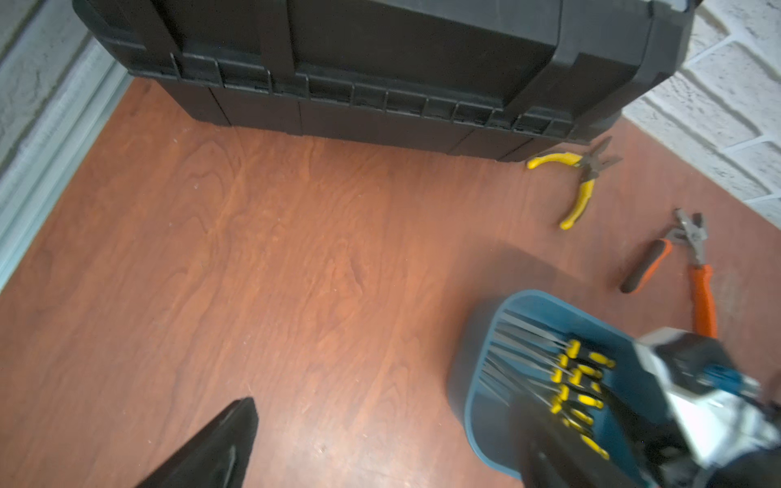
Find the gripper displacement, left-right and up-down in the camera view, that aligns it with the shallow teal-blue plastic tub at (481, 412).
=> 114 millimeters right; 215 millimeters down.
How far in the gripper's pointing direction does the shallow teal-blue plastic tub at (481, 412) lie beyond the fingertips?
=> Around 144 millimeters.
